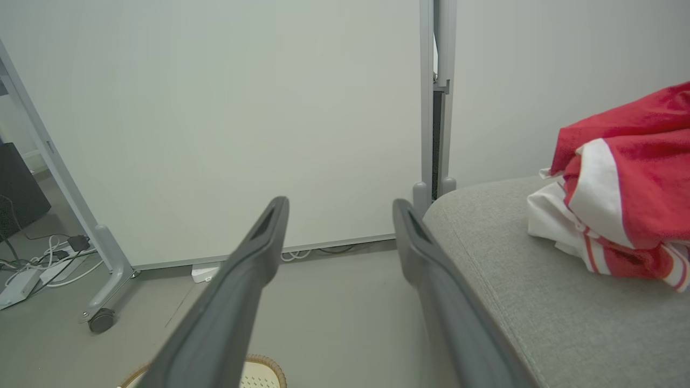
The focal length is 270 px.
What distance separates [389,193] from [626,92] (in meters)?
0.662

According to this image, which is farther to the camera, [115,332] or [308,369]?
[115,332]

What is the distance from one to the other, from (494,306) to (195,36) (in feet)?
2.385

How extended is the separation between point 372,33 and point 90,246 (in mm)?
1404

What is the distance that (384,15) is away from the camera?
0.556 metres

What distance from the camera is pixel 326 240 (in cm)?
81.1

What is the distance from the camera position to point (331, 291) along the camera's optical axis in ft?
2.432

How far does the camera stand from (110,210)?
0.744 meters

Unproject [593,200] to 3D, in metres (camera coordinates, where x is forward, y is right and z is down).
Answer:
(0.192, 0.191, 0.006)

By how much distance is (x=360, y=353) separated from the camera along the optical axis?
0.573 m

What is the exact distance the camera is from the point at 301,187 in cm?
72.8

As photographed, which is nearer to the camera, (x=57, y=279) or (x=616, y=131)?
(x=616, y=131)

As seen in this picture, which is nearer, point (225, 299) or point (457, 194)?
point (225, 299)

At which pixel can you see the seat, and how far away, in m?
(517, 280), 0.267 m

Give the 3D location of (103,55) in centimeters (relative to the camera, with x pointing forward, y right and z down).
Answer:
(57.1, -54.4, -31.4)

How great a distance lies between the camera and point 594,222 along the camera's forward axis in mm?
202

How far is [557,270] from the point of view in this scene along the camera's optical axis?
0.257 m

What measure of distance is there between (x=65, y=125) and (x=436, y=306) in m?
0.945

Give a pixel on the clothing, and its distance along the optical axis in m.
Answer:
(626, 189), 0.181 m
